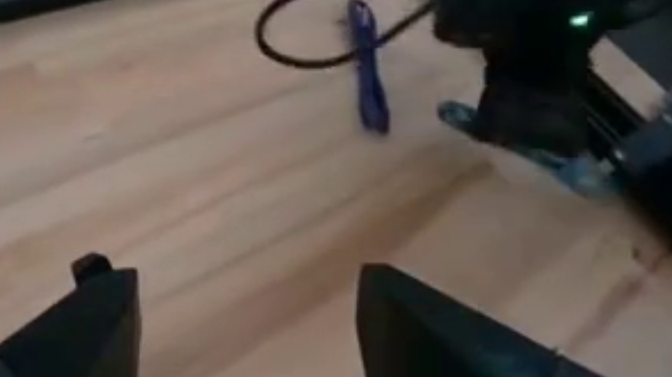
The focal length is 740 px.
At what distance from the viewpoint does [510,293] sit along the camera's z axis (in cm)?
55.3

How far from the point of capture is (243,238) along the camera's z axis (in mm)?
466

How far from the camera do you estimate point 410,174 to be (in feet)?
1.90

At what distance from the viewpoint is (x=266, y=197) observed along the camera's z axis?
0.50m

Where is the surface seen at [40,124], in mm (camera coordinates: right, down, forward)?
(-186, -40, 441)

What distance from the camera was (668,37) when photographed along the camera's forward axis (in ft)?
10.34

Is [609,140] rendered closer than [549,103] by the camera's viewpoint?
No

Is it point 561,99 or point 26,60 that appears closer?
point 26,60

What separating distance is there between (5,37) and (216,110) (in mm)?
154

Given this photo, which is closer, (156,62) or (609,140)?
(156,62)

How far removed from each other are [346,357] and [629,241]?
1.030 ft

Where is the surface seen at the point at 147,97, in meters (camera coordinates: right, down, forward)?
(-0.131, -0.063, 0.499)

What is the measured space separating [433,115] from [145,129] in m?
0.26

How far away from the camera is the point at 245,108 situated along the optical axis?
538 millimetres

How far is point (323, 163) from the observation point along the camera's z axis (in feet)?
1.78

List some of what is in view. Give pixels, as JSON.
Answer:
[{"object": "blue cable", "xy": [369, 76]}]

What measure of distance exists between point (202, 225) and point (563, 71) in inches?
10.16

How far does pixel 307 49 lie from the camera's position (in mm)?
615
